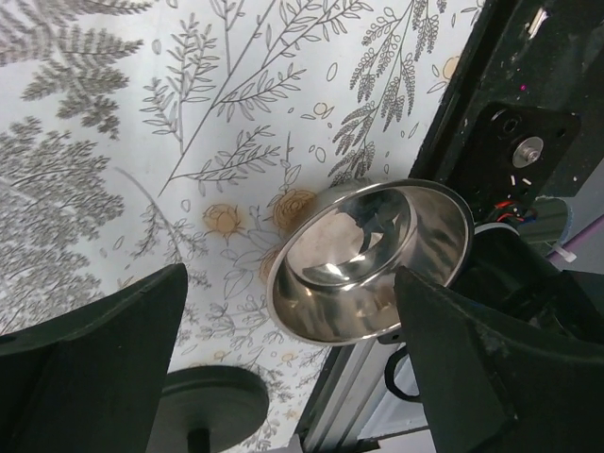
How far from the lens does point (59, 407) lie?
69 mm

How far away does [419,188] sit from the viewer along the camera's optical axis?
0.177 metres

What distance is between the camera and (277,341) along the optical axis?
26.9 centimetres

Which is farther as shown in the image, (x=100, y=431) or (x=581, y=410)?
(x=100, y=431)

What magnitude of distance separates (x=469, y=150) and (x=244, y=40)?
14.1 centimetres

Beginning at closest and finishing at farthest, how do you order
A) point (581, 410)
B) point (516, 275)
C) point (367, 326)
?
point (581, 410) < point (516, 275) < point (367, 326)

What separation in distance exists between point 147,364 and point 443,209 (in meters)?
0.165

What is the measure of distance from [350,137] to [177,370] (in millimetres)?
195

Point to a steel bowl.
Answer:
[368,260]

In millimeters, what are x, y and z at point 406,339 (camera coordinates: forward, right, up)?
(135, 41, -40)

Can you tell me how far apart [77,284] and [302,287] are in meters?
0.121

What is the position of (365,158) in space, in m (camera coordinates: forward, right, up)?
(0.192, 0.037, 0.037)

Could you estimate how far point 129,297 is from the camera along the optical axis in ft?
0.343

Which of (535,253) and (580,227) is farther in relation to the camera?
(580,227)

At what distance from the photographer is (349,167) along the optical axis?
0.633ft

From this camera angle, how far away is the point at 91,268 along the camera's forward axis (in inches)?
7.35

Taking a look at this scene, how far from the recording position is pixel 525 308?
0.192m

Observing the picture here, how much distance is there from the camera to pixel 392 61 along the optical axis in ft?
0.538
